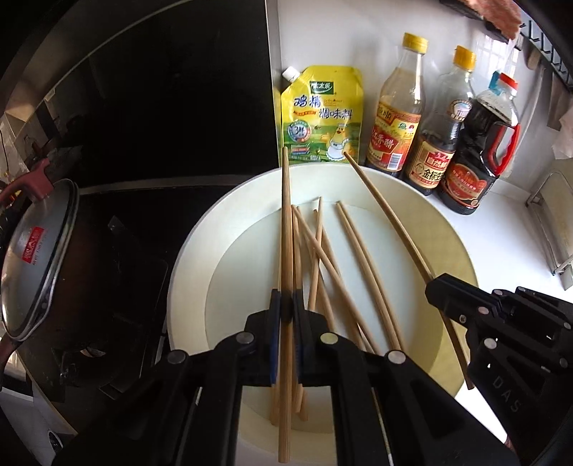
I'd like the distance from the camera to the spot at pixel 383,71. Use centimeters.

23.0 cm

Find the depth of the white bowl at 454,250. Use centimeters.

18.5 cm

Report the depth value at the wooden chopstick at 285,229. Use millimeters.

149 mm

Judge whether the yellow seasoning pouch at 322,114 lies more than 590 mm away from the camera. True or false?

false

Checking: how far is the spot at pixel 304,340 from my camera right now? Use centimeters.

8.1 cm

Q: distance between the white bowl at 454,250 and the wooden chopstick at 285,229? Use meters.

0.187 m

